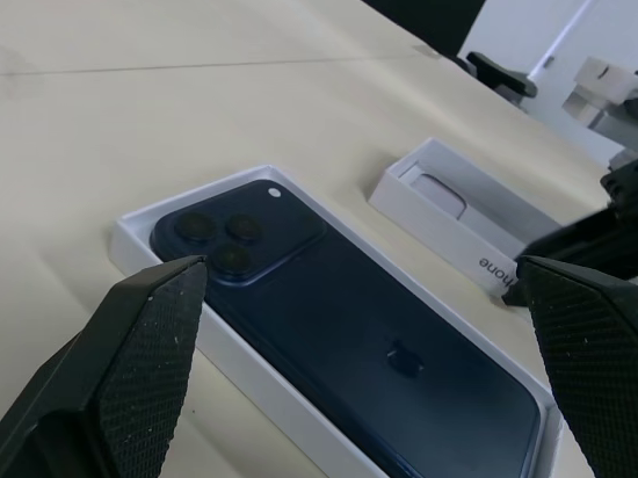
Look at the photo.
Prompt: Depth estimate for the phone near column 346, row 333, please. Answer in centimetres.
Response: 16.7 cm.

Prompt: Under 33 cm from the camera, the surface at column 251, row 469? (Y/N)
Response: Y.

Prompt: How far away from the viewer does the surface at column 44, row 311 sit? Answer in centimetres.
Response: 14.4 cm.

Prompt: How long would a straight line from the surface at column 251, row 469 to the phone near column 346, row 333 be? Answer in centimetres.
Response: 5.5 cm.

